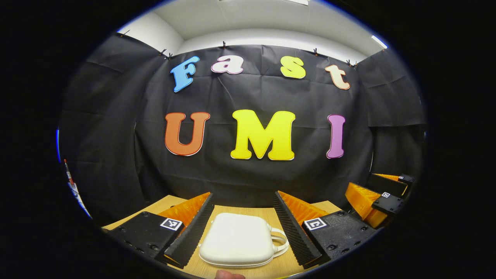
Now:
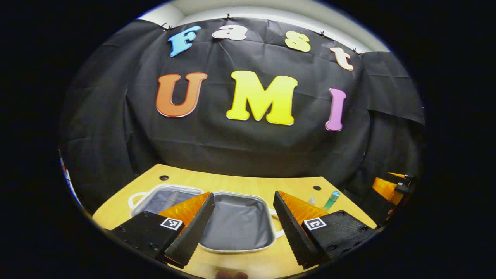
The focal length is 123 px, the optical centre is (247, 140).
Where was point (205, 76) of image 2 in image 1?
[208, 115]
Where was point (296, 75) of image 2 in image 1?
[293, 107]
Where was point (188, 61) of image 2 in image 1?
[191, 98]
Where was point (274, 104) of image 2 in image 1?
[275, 141]
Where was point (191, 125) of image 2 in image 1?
[199, 163]
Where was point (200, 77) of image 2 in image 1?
[204, 117]
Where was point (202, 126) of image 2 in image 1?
[208, 164]
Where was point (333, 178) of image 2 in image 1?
[337, 201]
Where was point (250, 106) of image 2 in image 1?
[252, 146]
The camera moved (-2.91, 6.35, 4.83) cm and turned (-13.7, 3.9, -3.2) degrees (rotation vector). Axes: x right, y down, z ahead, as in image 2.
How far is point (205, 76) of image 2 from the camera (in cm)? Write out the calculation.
In image 1: (208, 115)
Lens distortion: too large to triangulate
Estimated depth ≈ 51.8 cm
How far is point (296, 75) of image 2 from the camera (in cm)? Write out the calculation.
In image 1: (293, 107)
Lens distortion: too large to triangulate
Estimated depth ≈ 52.9 cm
